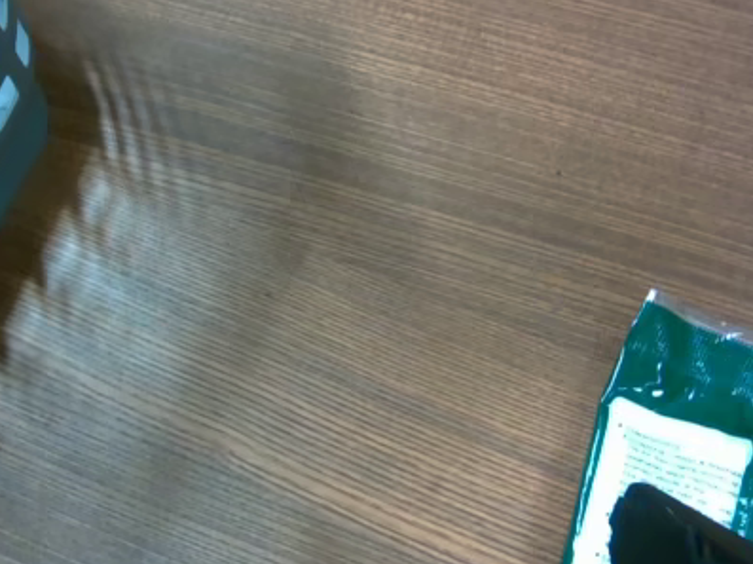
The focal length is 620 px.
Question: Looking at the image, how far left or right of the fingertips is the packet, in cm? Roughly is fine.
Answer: 17 centimeters right.

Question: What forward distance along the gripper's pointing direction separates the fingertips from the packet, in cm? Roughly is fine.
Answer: Around 12 centimeters.

